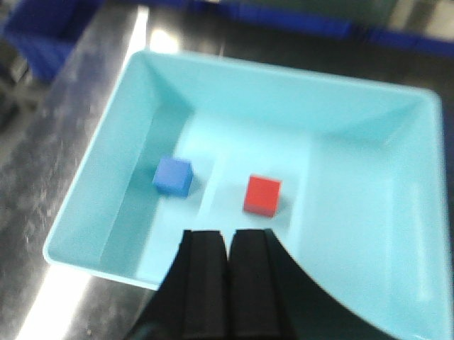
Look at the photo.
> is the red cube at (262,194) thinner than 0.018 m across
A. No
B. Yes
A
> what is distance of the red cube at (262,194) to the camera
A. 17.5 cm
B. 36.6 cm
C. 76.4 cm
B
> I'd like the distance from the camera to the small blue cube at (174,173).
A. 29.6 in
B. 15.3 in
B
